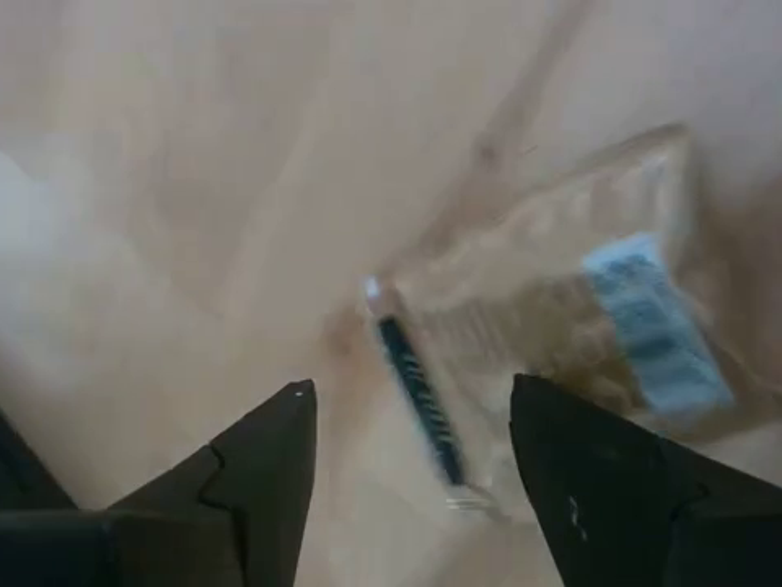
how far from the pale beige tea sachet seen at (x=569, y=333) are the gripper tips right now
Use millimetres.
36

